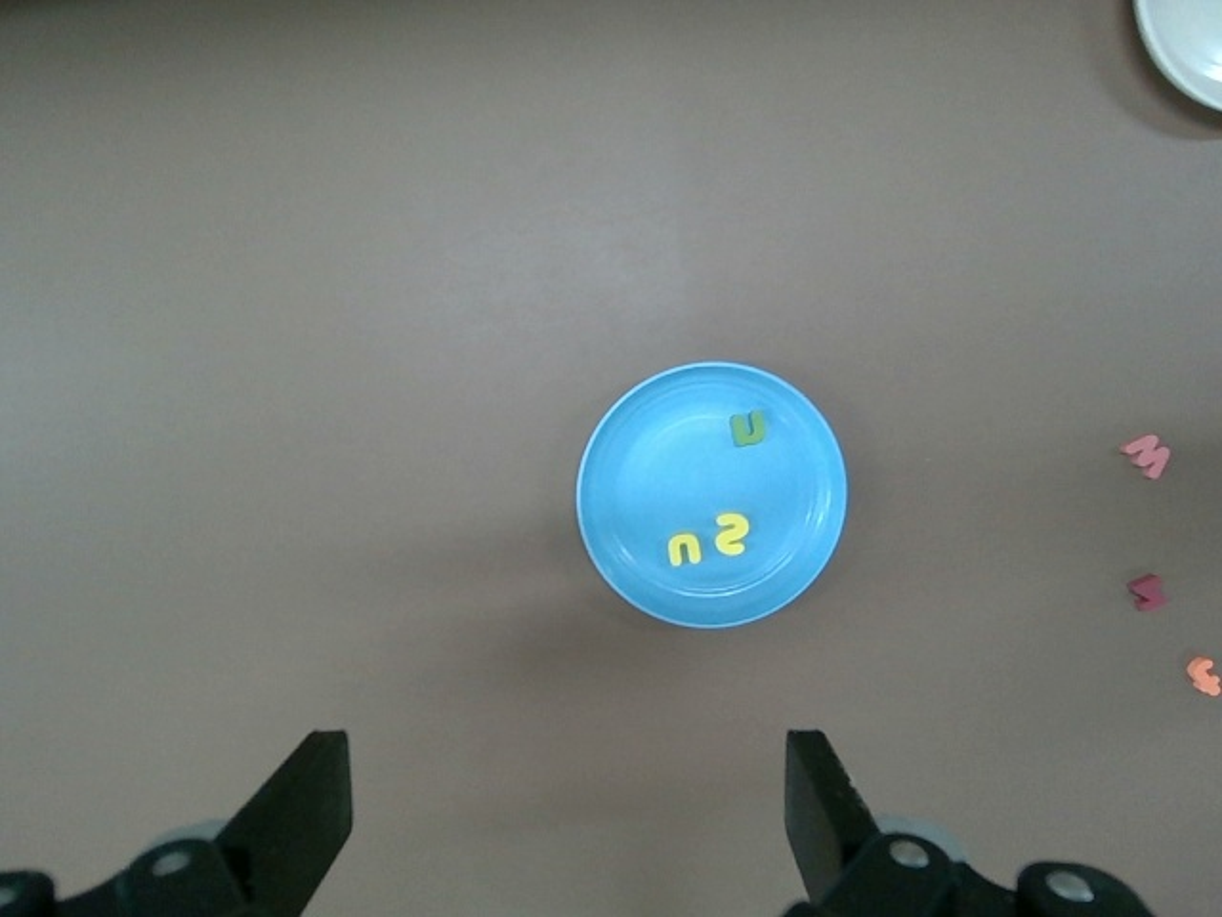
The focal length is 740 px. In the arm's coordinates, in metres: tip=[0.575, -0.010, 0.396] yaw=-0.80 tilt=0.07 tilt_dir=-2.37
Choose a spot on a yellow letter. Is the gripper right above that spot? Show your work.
Yellow letter: at (736, 526)
Spot straight below the gripper: (603, 469)
Gap right in the image ≈ 0.099 m
Gap up in the image ≈ -0.046 m
Image right, in the arm's axes = (cos(yaw), sin(yaw)) = (cos(-0.80), sin(-0.80)) = (0.697, -0.717)
Image up, in the arm's axes = (-sin(yaw), cos(yaw)) = (0.717, 0.697)
Move = gap right * image right + gap up * image up = 0.099 * (0.697, -0.717) + (-0.046) * (0.717, 0.697) = (0.036, -0.103) m
Goal = tip + move = (0.575, -0.010) + (0.036, -0.103) = (0.611, -0.113) m
Distance to move = sqrt(0.036^2 + (-0.103)^2) = 0.109 m
Lined up (within 0.02 m)? 0.109 >= 0.02, so no
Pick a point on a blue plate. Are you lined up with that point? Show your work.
Blue plate: at (711, 478)
Spot straight below the gripper: (603, 469)
Gap right in the image ≈ 0.080 m
Gap up in the image ≈ -0.009 m
Image right, in the arm's axes = (cos(yaw), sin(yaw)) = (cos(-0.80), sin(-0.80)) = (0.697, -0.717)
Image up, in the arm's axes = (-sin(yaw), cos(yaw)) = (0.717, 0.697)
Move = gap right * image right + gap up * image up = 0.080 * (0.697, -0.717) + (-0.009) * (0.717, 0.697) = (0.049, -0.064) m
Goal = tip + move = (0.575, -0.010) + (0.049, -0.064) = (0.624, -0.074) m
Distance to move = sqrt(0.049^2 + (-0.064)^2) = 0.081 m
Lined up (within 0.02 m)? 0.081 >= 0.02, so no
